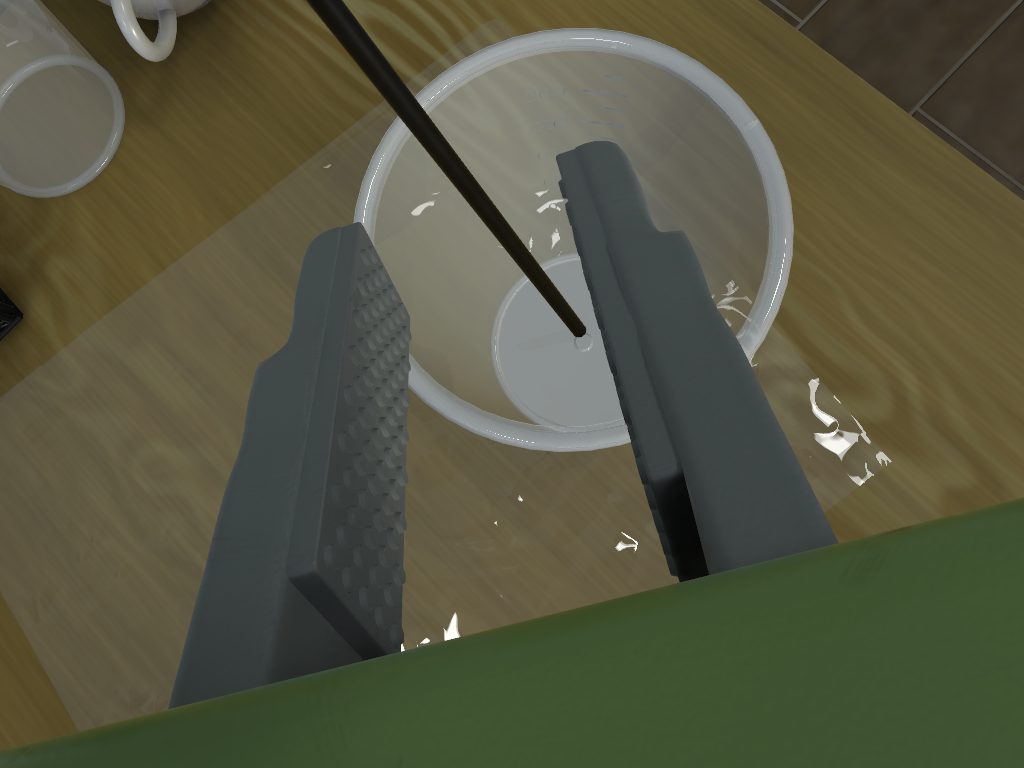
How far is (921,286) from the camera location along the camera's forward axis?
0.30m

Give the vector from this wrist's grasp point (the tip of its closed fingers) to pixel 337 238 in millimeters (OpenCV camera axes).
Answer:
(-21, 10, -18)

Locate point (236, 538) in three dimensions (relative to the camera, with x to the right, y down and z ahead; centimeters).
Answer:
(-2.9, 1.7, 8.1)

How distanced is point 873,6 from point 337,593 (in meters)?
1.28

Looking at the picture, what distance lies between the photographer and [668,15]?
1.078ft

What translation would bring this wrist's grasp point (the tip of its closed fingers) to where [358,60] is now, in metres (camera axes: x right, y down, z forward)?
(-0.026, -0.036, 0.021)

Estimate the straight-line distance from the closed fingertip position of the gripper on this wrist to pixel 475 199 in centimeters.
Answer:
7.3

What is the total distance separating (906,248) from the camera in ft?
0.99

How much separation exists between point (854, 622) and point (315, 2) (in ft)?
0.49

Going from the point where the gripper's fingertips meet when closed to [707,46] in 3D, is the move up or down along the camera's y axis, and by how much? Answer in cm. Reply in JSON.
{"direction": "up", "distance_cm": 11.1}

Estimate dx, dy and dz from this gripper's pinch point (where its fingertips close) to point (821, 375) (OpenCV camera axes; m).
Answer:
(0.128, 0.030, 0.155)

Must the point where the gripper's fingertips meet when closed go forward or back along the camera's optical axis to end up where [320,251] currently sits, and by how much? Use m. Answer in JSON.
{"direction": "back", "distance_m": 0.020}

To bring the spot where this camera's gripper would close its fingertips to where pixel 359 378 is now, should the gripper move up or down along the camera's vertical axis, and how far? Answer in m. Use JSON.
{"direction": "down", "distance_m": 0.033}

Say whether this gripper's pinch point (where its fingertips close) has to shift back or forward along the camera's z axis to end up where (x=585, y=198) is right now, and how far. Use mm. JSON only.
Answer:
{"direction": "back", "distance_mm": 32}

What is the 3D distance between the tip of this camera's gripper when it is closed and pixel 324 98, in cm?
23.6

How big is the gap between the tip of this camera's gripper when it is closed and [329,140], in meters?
0.23

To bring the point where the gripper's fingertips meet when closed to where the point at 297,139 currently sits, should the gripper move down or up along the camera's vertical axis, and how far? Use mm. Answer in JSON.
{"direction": "up", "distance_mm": 77}

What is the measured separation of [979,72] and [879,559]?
127.5 centimetres

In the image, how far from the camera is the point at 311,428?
92 millimetres

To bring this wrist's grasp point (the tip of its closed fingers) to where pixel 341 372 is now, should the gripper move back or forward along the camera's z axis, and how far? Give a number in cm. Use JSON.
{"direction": "back", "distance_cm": 4.3}
